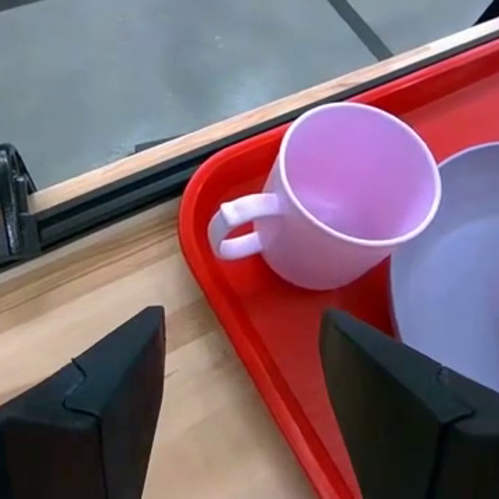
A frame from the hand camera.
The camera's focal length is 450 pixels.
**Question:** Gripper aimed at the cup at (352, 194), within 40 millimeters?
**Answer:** no

